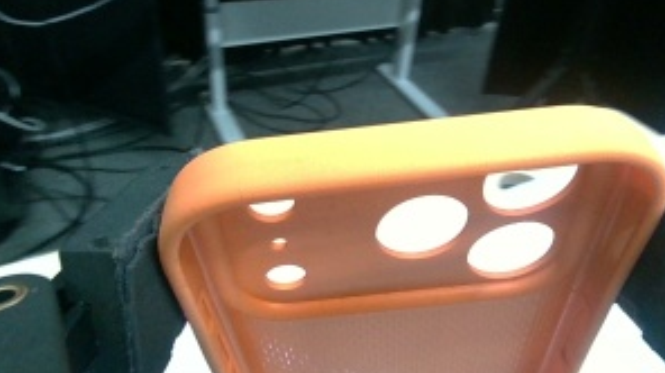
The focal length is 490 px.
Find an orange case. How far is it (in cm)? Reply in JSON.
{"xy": [403, 299], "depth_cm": 9.0}
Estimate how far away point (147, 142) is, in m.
1.578
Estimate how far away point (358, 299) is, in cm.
8.9
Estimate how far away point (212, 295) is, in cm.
8.2
